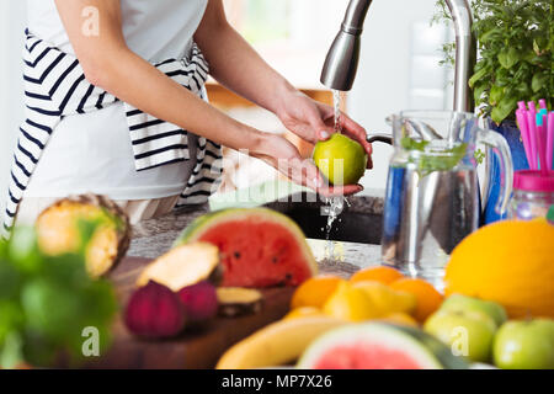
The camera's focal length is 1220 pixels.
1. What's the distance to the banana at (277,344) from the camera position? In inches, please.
About 51.0 inches
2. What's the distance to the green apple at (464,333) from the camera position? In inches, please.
About 53.4 inches
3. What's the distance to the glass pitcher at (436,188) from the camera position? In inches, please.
About 71.8 inches
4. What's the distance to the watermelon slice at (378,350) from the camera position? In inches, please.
About 47.9 inches
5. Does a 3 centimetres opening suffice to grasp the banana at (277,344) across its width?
No
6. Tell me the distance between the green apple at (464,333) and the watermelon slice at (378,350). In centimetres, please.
About 17.7 centimetres
